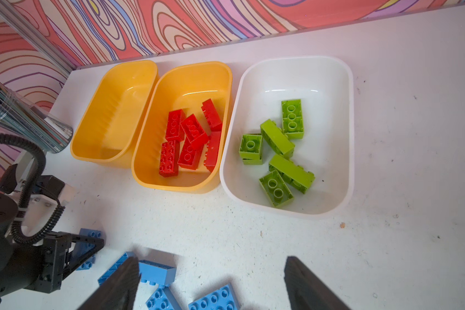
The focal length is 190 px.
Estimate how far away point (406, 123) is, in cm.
28.1
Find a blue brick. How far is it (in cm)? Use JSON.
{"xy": [211, 309], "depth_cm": 24.9}
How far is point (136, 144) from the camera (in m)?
0.339
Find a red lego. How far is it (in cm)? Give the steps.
Location: (169, 169)
Opposite edges: (168, 176), (170, 141)
Size in pixels = sqrt((170 - 168)^2 + (176 - 141)^2) = 35 px
Real size: about 6.7 cm
Depth = focal length * real size / size in pixels = 190 * 6.7 / 35 = 36.4 cm
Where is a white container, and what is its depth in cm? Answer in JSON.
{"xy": [316, 80], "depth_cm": 32.4}
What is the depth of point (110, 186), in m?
0.406
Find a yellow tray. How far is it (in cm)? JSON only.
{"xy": [193, 83], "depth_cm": 40.9}
